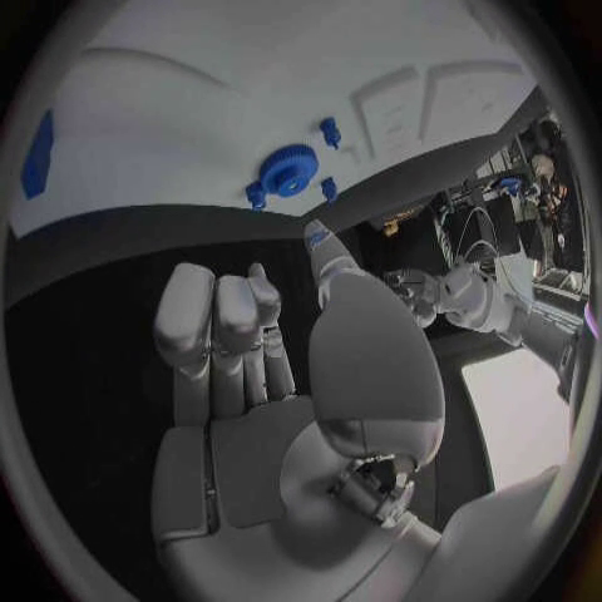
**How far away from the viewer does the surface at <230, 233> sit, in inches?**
11.2

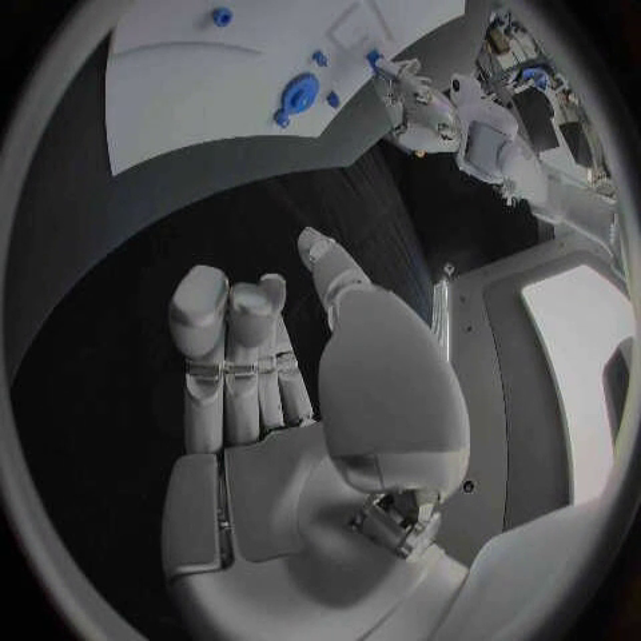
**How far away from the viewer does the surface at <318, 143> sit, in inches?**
14.7

